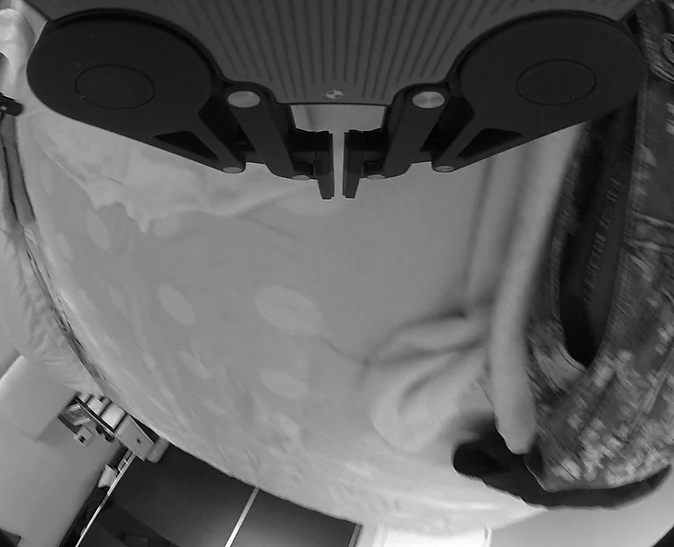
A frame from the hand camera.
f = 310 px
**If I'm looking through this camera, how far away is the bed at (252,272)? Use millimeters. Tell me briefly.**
The estimated depth of the bed at (252,272) from the camera is 291 millimetres.

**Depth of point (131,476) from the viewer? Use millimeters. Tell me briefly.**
Along the camera's viewing axis, point (131,476) is 1491 millimetres out.

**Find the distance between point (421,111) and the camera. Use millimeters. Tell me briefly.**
The camera is separated from point (421,111) by 64 millimetres.

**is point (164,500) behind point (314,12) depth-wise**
yes

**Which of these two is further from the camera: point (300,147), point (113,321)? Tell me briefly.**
Of point (300,147) and point (113,321), the more distant from the viewpoint is point (113,321).

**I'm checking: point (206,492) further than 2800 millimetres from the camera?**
no

